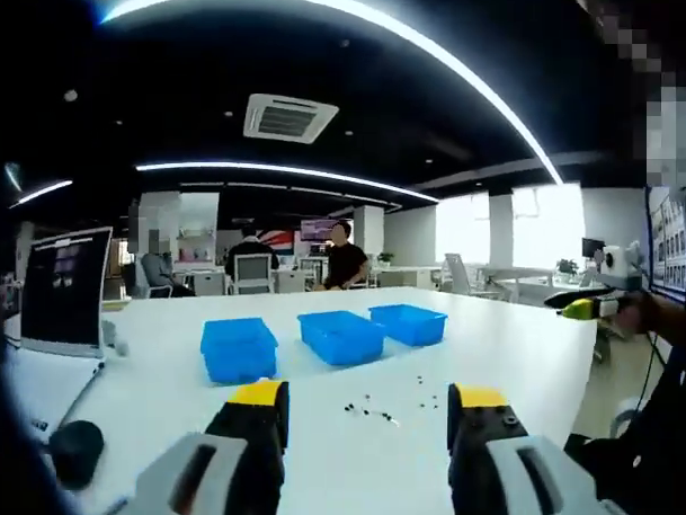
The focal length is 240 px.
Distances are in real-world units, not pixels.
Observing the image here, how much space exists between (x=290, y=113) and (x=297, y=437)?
102.33 inches

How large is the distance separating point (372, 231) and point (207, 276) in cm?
377.4

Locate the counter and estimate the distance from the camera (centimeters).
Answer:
[491, 335], 47.7 centimeters

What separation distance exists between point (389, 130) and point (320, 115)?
3.189ft

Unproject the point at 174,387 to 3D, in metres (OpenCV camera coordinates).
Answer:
(-0.247, 0.175, 0.237)

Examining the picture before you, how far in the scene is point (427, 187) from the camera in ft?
14.822

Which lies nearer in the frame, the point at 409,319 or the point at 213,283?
the point at 409,319

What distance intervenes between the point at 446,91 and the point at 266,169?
122.84 inches

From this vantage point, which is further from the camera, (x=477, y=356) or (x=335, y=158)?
(x=335, y=158)

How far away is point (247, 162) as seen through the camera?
3.364m

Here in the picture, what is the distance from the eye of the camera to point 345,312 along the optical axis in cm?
53.7

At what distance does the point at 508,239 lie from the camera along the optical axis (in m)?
4.096

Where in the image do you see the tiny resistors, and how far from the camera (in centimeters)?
[384,413], 23.0 centimeters

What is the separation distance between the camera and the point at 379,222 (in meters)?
5.598

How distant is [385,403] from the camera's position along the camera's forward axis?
0.816ft

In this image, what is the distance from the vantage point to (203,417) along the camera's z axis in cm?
19.1

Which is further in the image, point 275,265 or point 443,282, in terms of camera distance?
point 443,282

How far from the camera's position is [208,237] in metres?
3.493

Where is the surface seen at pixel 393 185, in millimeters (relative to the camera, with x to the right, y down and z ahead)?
(1032, -1514, 4723)
